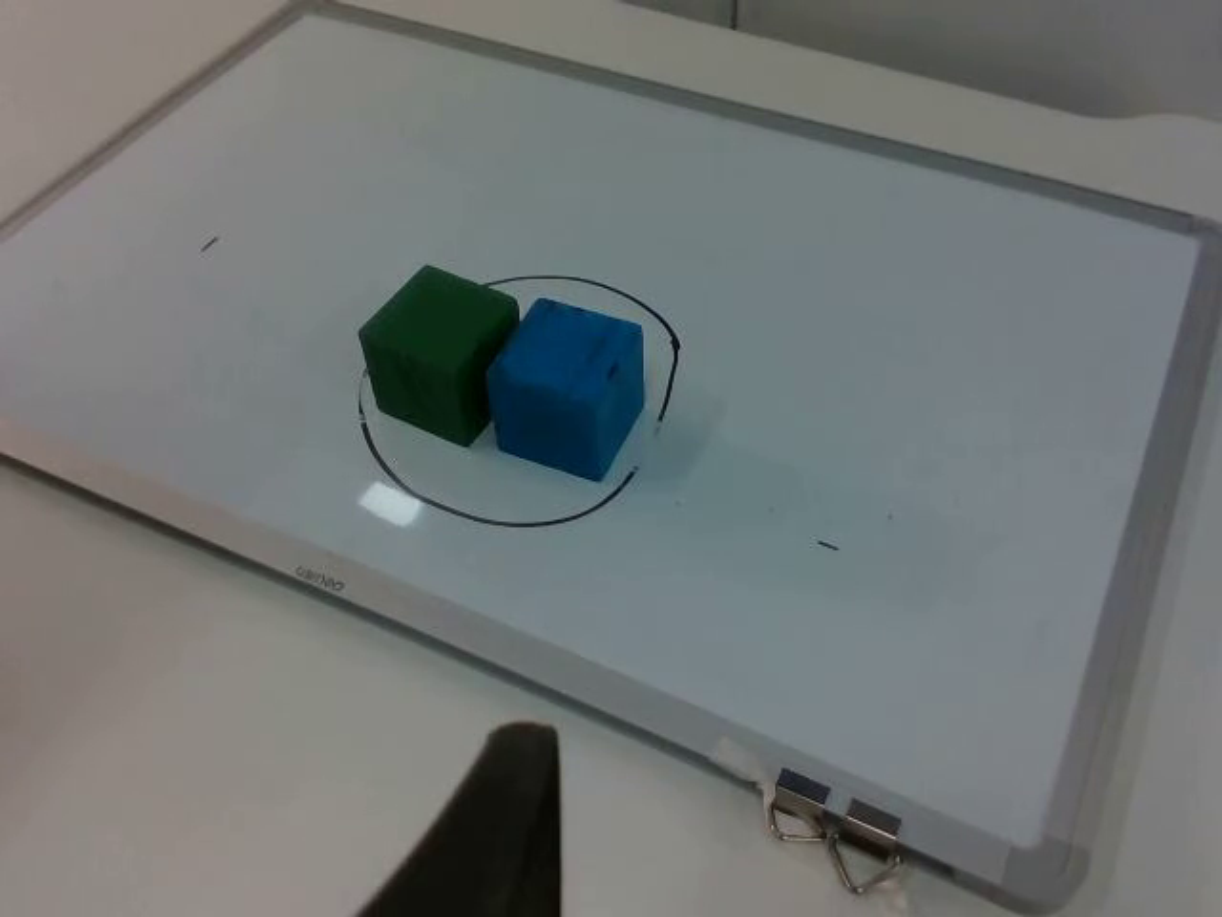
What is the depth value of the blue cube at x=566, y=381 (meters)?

~0.460 m

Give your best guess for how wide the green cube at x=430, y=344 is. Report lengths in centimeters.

~5.5 cm

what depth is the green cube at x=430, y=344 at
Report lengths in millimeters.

~476 mm

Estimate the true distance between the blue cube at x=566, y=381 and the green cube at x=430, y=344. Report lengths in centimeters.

~6.1 cm

